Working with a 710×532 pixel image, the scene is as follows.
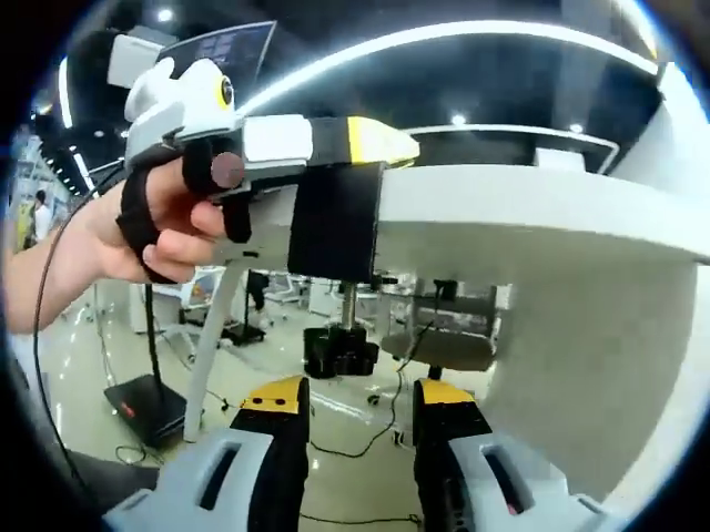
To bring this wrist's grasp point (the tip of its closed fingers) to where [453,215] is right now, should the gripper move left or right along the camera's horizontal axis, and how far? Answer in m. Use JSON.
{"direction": "right", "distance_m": 0.021}

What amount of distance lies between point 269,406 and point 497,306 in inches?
48.08

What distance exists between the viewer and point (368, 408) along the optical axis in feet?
3.391

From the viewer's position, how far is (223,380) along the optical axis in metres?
1.035

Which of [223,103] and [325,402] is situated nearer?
[223,103]

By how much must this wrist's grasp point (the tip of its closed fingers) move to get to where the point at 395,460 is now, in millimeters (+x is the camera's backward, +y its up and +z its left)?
(-524, -673, -99)

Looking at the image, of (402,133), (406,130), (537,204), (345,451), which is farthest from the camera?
(406,130)

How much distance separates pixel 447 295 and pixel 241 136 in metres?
0.617

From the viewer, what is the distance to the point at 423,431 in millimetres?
63

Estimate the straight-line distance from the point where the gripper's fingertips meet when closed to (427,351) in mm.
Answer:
814

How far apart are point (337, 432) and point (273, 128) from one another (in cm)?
106.4

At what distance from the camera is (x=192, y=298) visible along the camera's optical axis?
3.645ft

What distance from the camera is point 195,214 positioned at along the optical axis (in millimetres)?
98

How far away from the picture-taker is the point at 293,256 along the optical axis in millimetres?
115

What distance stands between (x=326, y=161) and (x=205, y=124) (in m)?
0.064

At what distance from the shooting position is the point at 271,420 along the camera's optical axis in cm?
6.3

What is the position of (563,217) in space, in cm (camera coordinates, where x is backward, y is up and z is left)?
(-6.0, 1.7, -7.0)

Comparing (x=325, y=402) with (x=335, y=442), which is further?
(x=325, y=402)

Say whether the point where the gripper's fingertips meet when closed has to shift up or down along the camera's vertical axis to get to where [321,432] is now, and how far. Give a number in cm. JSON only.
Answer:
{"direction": "down", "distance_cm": 65.0}

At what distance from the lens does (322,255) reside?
0.106 meters

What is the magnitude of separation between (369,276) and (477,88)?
118.78 inches

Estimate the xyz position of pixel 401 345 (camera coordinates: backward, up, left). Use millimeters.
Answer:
(-898, -316, -140)

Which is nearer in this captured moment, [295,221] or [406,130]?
[295,221]

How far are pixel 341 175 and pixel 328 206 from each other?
0.052 ft

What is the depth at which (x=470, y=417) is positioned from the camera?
6.4 cm

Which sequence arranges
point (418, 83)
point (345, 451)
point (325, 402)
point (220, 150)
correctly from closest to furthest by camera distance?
point (220, 150) → point (345, 451) → point (325, 402) → point (418, 83)

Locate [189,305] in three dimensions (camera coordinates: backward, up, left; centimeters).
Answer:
(-108.6, -23.0, 104.6)
